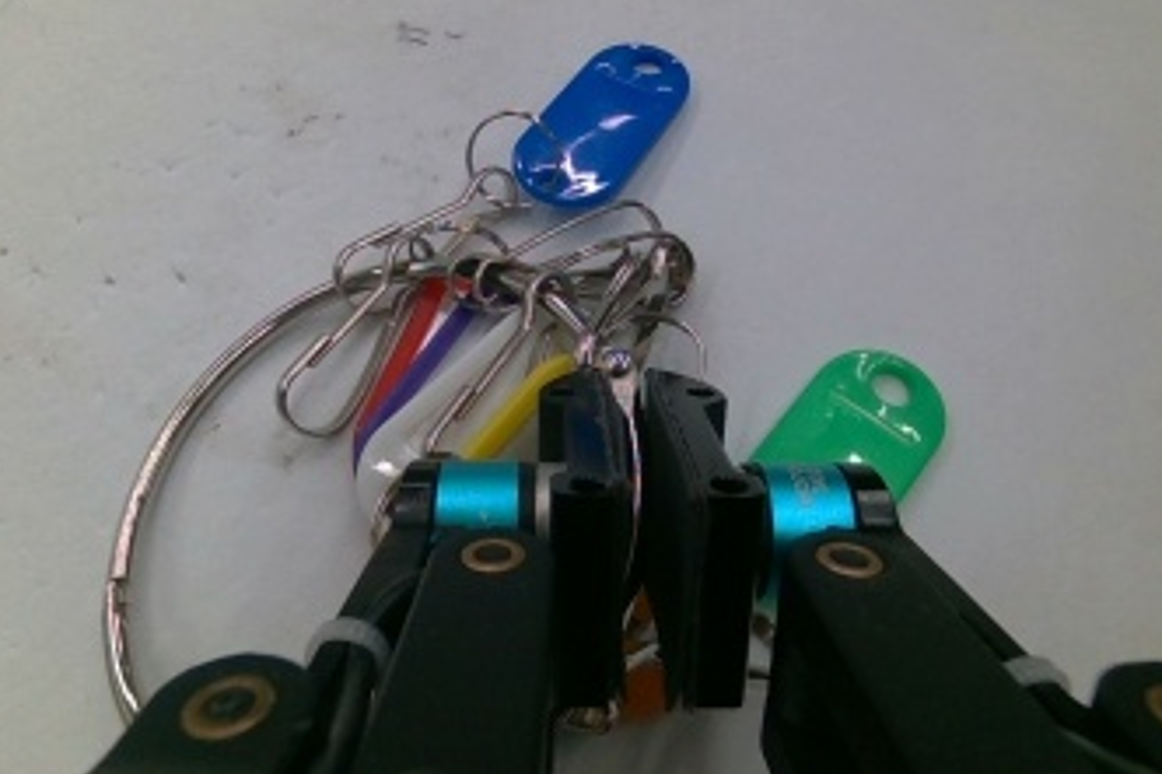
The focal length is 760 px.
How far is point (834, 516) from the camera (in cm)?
7.9
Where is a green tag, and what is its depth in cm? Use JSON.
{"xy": [866, 418], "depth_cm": 12.1}
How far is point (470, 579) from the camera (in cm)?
6.8
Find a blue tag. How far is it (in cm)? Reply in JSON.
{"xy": [589, 145], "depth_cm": 14.2}
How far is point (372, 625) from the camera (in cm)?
7.0
